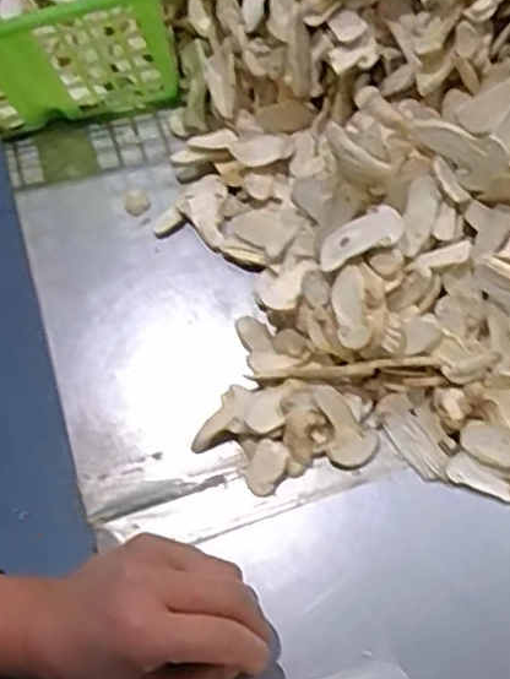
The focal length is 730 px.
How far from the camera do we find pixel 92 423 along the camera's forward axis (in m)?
0.471

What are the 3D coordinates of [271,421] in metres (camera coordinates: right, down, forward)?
(0.012, 0.051, 0.437)

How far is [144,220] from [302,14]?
0.565 feet

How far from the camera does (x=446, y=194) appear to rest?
1.436ft

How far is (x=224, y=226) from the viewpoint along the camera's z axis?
1.698ft

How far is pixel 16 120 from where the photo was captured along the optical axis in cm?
57.1

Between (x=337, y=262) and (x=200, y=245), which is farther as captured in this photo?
(x=200, y=245)

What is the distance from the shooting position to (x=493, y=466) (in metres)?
0.408

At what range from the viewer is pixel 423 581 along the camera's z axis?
1.311 feet

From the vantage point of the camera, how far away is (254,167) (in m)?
0.524

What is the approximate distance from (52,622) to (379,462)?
0.200m

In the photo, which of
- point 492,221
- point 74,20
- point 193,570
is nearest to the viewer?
point 193,570

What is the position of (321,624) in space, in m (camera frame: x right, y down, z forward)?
(0.039, 0.162, 0.396)

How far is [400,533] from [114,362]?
0.214 m

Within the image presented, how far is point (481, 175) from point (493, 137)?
25 millimetres

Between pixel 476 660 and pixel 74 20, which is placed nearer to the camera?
pixel 476 660

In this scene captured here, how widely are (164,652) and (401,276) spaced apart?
0.248 m

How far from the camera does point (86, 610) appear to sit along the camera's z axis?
0.362 metres

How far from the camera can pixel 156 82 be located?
565mm

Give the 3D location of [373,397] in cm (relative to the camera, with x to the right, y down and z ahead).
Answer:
(7.5, 3.8, 44.4)

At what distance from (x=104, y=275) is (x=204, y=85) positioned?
0.159m

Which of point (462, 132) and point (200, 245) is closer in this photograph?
point (462, 132)

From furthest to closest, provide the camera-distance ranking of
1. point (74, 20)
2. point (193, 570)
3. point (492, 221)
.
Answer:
point (74, 20), point (492, 221), point (193, 570)
